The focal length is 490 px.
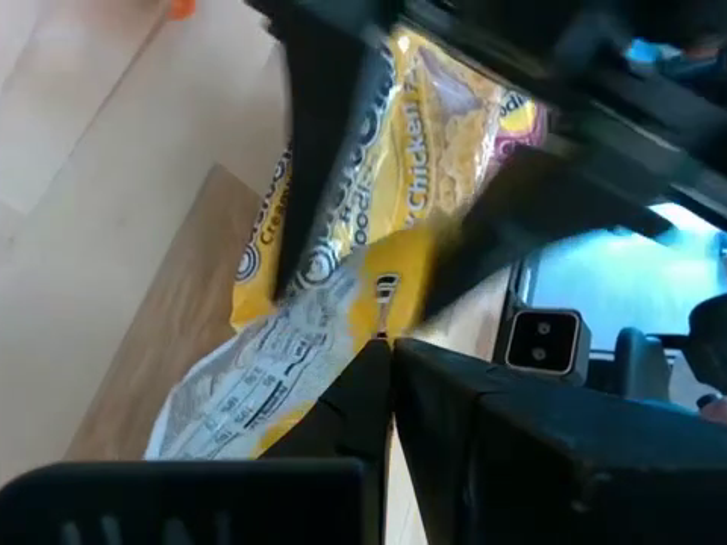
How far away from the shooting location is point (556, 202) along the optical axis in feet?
0.377

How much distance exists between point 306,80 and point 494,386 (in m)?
0.079

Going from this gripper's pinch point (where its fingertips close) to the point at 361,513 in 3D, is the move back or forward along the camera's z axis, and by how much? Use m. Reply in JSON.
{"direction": "back", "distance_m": 0.073}

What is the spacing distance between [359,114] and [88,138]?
103 mm

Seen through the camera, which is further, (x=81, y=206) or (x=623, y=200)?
(x=81, y=206)

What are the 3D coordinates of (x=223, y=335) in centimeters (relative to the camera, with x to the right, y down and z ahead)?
(-5.6, 2.5, 19.5)

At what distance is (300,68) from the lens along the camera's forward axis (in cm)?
10.9

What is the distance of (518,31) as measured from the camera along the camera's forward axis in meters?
0.110

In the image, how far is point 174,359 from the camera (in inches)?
7.03

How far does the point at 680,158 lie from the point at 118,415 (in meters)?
0.180

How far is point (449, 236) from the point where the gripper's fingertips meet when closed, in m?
0.039

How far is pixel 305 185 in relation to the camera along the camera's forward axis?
12.5 centimetres

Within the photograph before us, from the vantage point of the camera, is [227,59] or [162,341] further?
[227,59]

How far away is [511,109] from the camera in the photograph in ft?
0.903

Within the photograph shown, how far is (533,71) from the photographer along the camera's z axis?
0.377ft

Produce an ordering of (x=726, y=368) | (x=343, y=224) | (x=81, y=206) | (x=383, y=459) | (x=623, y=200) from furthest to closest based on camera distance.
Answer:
(x=726, y=368)
(x=343, y=224)
(x=81, y=206)
(x=623, y=200)
(x=383, y=459)

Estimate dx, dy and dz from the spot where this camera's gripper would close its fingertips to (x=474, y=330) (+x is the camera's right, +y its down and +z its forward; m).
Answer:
(0.069, 0.019, 0.224)

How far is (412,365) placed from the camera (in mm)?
86

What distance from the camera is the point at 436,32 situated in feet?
0.387

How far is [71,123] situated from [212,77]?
62 millimetres

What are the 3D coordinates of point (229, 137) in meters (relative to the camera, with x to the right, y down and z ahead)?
(-0.056, -0.056, 0.202)

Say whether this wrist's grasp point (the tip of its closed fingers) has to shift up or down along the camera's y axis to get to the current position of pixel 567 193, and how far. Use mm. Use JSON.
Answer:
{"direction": "up", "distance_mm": 38}

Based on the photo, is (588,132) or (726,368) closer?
(588,132)

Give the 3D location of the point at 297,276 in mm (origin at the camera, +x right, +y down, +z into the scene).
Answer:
(-19, 1, 139)

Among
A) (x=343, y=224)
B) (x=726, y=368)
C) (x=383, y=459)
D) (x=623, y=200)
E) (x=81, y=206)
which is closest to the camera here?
(x=383, y=459)

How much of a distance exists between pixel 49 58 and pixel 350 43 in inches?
4.42

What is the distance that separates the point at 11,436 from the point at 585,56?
0.601 ft
